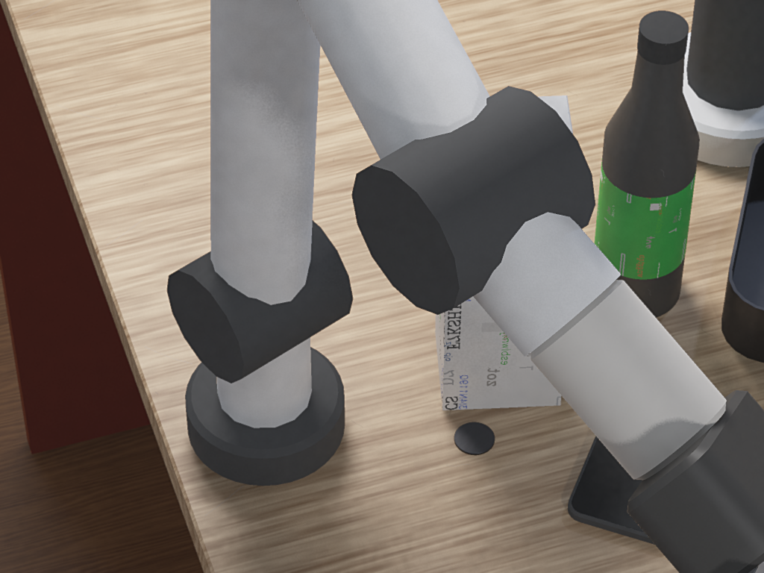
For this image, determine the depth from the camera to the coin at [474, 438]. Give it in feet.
5.3
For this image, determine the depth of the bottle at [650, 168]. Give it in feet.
5.2
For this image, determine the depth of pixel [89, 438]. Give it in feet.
8.6
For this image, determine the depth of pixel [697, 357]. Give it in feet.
5.5
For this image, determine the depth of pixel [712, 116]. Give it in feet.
5.8
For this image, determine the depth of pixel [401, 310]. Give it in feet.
5.6
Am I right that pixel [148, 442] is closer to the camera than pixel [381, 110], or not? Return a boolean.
False
